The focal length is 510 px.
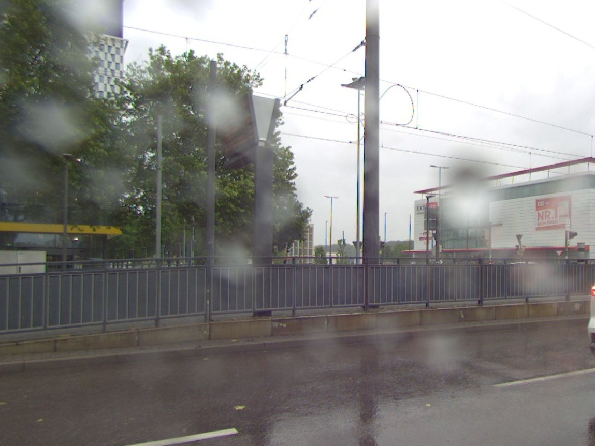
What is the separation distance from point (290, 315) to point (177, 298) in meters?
1.77

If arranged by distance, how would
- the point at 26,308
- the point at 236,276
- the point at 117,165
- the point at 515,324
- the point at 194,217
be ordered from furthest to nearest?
the point at 194,217 → the point at 117,165 → the point at 515,324 → the point at 236,276 → the point at 26,308

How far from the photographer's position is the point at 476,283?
10300 millimetres

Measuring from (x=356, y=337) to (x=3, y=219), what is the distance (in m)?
49.8

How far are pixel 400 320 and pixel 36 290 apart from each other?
228 inches

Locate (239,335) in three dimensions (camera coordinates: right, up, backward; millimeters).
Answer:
(-859, -1637, -7772)

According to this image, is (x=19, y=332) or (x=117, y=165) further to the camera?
(x=117, y=165)

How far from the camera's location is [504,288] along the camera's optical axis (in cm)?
1063

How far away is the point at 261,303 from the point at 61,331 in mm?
2818

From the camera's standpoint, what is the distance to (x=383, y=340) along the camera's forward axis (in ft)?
28.1

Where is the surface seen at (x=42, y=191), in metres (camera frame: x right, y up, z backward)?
(-17.75, 2.06, -38.45)

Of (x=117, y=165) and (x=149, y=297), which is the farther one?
(x=117, y=165)

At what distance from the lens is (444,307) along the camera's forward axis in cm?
971

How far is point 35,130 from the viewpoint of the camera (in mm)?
31545

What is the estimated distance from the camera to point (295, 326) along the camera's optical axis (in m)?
8.38

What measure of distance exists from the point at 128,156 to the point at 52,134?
4.65 m

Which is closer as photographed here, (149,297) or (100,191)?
(149,297)

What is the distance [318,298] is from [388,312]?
1403 millimetres

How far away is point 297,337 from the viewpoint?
7.97 m

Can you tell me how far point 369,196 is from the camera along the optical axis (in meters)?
9.76

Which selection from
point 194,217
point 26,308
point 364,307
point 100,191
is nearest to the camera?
point 26,308

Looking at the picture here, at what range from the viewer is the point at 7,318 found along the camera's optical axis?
6901mm

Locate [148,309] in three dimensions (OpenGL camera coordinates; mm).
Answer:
(-2126, -1217, -7639)
